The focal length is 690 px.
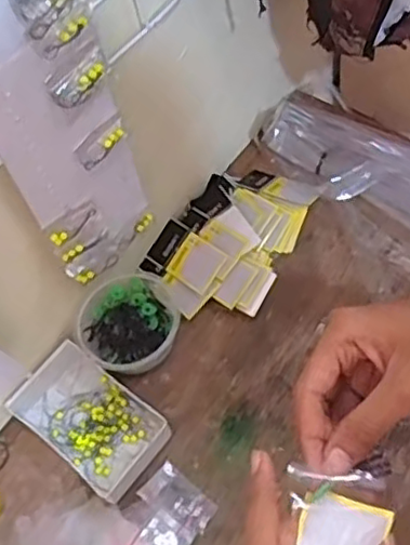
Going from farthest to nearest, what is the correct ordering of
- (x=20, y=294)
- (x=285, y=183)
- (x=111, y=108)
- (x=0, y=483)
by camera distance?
(x=285, y=183), (x=0, y=483), (x=20, y=294), (x=111, y=108)

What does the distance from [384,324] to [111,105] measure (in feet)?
0.974

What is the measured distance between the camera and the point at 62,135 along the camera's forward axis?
527mm

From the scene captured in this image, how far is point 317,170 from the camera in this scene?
79.3 centimetres

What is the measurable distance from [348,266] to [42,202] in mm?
344

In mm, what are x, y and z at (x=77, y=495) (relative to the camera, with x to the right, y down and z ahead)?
(-113, 198, 677)

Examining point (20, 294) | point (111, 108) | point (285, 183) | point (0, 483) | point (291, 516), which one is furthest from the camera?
point (285, 183)

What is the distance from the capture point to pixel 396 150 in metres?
0.748

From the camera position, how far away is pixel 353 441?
0.370 metres

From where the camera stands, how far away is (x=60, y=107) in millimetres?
501

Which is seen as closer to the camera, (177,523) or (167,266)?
(177,523)

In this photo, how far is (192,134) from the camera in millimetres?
745

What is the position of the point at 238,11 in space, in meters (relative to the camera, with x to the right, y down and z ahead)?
(0.033, -0.265, 0.675)

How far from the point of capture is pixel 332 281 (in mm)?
748

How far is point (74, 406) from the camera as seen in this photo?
0.720 meters

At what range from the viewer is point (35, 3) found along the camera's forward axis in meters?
0.423

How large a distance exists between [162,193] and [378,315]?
41.8cm

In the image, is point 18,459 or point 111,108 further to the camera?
point 18,459

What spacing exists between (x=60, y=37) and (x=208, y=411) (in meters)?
0.393

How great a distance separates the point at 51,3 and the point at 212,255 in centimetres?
36.1

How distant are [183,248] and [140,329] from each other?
0.108 meters

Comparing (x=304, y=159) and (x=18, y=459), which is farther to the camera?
(x=304, y=159)

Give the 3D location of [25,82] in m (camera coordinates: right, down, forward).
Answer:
(-0.120, -0.128, 0.468)
